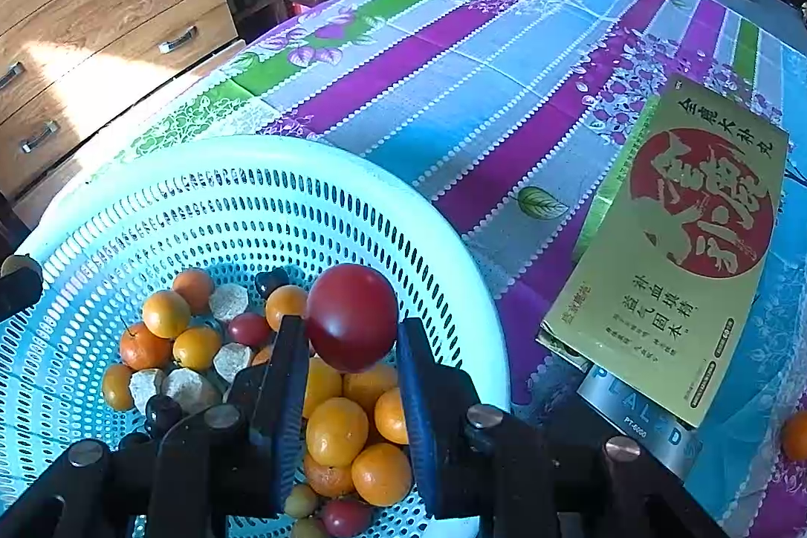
Poking the red circle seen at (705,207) so it moves away from the image's vertical centre line: left or right side? Answer: Left
If the camera's view of one object were obstructed by the other after lining them up, which would be getting obstructed, the large orange seen at (337,429) or the tomato seen at (350,302)? Answer: The large orange
For someone standing across from the camera and looking straight back at it, is the red circle to the left or right of the large orange seen at (337,429)? Answer: Left
If you index the photo as a matrix with rows counted from the top, does the large orange seen at (337,429) sit in a later row than the tomato seen at (350,302)? Answer: Yes
To stretch a string straight from the camera to one object, which needs the shorter string, the large orange seen at (337,429) or the tomato seen at (350,302)? Answer: The tomato
